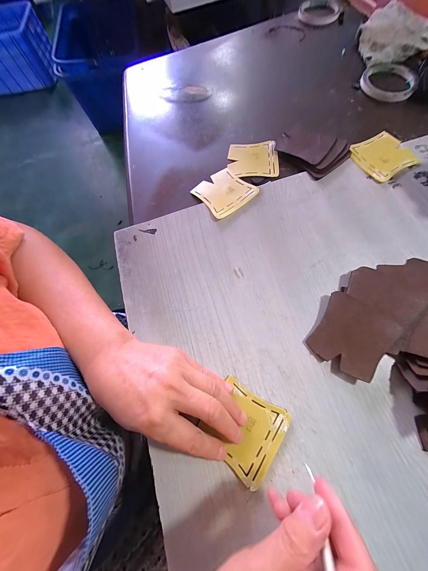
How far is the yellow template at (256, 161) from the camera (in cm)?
34.5
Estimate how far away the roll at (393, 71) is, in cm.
39.5
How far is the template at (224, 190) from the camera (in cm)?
33.1
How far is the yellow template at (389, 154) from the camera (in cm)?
32.9
